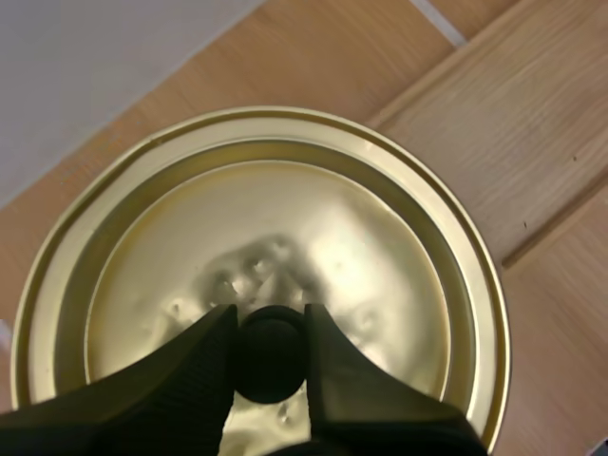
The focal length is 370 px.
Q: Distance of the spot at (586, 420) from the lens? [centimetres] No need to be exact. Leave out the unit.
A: 28
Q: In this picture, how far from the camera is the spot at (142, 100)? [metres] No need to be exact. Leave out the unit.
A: 0.31
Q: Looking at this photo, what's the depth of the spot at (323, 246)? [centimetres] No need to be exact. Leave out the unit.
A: 14
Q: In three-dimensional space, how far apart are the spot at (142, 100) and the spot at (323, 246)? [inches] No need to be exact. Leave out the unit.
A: 10
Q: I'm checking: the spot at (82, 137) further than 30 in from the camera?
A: no
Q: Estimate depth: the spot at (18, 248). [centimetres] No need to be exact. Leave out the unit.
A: 30
